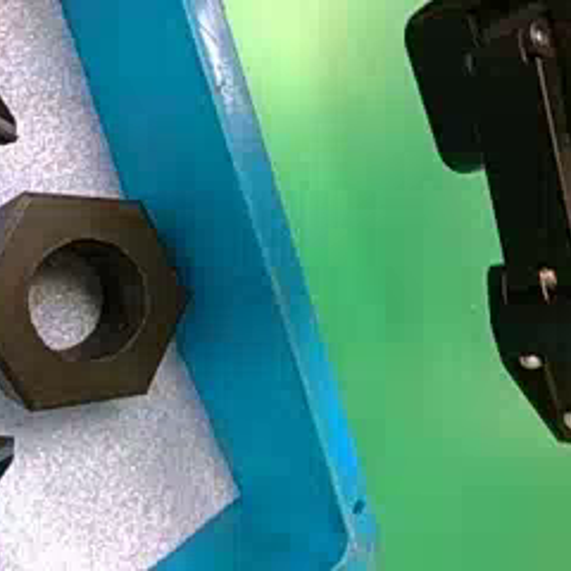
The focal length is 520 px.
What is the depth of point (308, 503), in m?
0.256
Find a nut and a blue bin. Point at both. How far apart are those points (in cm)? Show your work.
Nut: pixel (86, 220), depth ≈ 22.7 cm
Blue bin: pixel (279, 296), depth ≈ 21.7 cm
Offset in the image plane ≈ 9.1 cm
Depth offset = 22.7 - 21.7 = 1.0 cm
Distance = sqrt(offset in the image plane^2 + depth offset^2) = sqrt(9.1^2 + 1.0^2) = 9.2 cm
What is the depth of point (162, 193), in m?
0.249
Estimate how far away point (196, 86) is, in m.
0.206
